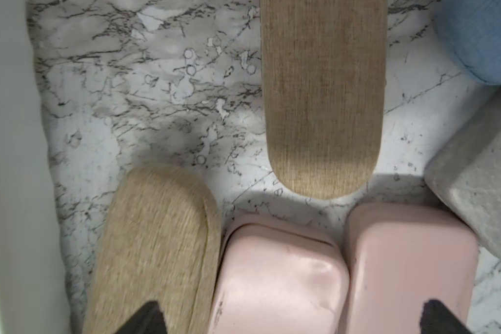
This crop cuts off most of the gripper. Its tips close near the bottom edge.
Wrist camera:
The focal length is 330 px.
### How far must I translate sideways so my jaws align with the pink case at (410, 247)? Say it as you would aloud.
Sixty-one millimetres right

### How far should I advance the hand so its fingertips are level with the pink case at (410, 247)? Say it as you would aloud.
Seventy millimetres

